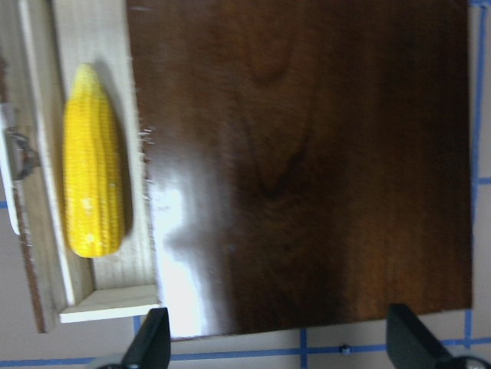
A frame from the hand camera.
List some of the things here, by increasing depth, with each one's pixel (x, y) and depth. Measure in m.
brown wooden cabinet: [308, 161]; 0.278 m
yellow corn cob: [94, 210]; 0.349 m

